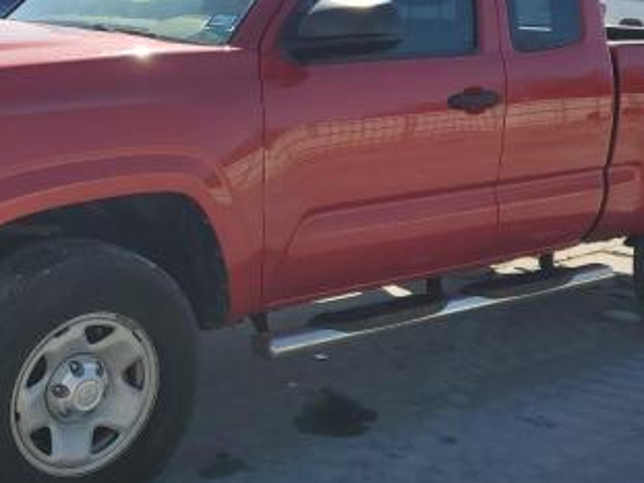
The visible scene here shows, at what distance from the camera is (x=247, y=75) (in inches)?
140

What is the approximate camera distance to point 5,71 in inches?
121

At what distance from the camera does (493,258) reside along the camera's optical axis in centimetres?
470

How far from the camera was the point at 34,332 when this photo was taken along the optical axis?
3133 millimetres

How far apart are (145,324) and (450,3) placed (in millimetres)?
1879

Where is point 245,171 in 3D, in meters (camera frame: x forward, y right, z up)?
(3.57, -0.26, 0.23)

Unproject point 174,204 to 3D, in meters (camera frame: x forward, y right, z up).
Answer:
(3.61, -0.50, 0.13)

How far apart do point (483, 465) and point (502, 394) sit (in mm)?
775

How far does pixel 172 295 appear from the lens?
3.44 m

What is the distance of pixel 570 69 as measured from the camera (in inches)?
185

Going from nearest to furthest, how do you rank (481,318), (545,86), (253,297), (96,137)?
(96,137), (253,297), (545,86), (481,318)

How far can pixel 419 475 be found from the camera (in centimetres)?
393

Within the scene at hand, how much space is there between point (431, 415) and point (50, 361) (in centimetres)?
181

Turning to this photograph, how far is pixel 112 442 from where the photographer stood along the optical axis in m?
3.46

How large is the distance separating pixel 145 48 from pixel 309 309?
2.65 meters

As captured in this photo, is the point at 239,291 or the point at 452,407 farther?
the point at 452,407

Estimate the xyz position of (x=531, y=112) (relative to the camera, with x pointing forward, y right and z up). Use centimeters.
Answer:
(453, 86, 53)

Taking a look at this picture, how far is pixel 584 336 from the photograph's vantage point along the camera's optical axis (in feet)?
18.6

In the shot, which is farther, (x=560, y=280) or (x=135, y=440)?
(x=560, y=280)

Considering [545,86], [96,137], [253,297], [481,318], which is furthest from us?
[481,318]

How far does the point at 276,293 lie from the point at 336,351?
143cm

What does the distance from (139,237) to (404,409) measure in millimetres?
1460

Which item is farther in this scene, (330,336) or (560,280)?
(560,280)
